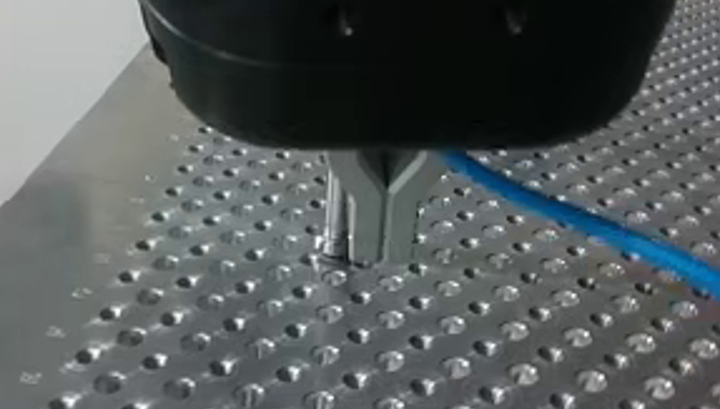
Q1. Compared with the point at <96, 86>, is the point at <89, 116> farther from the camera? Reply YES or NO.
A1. NO

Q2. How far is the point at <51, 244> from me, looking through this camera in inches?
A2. 10.8 in

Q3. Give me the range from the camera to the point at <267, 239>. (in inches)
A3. 11.2 in

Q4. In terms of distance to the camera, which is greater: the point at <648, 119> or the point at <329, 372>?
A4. the point at <648, 119>

